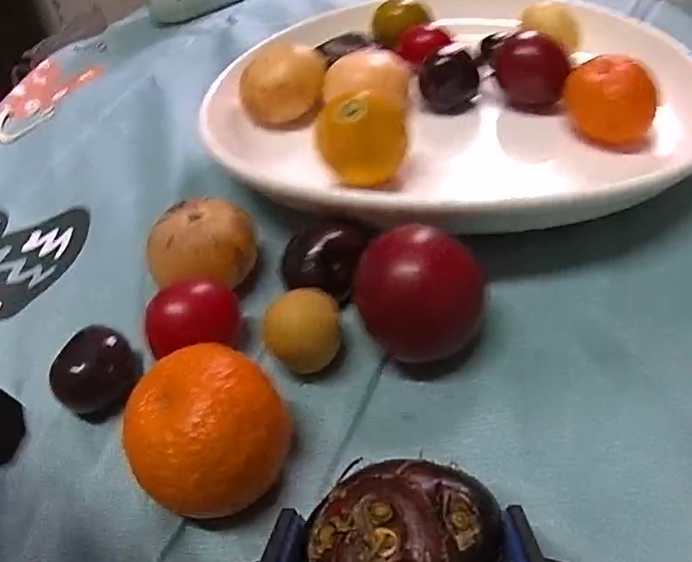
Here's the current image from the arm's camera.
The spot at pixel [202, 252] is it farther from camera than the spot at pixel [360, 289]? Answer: Yes.
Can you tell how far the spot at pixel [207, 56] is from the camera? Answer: Close to 42.1 centimeters.
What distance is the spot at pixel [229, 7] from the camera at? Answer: Roughly 54.5 centimeters.
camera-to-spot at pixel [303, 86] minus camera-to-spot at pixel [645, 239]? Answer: Around 7.2 centimeters deeper.
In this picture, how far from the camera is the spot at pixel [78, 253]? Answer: About 25.2 centimeters.
